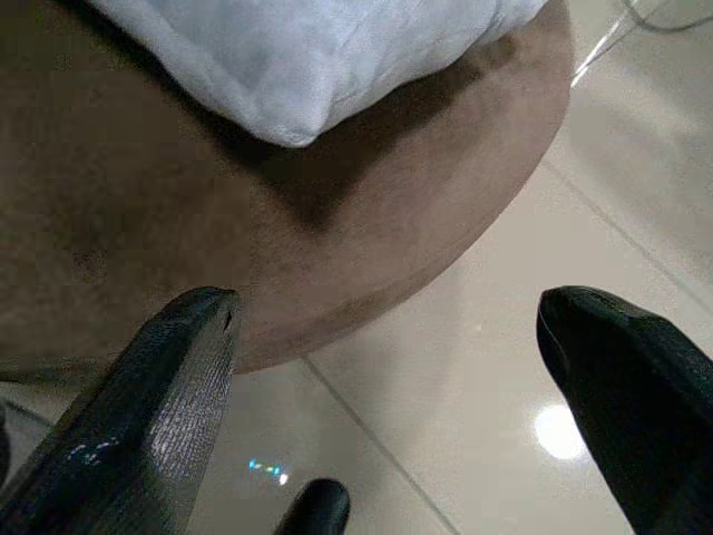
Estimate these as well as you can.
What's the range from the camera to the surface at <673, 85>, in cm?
91.7
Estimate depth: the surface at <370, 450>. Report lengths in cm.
60.8
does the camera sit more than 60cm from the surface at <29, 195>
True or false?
false
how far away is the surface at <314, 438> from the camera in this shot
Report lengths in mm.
606
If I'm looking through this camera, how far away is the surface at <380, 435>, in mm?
617
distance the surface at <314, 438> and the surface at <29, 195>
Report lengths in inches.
18.4
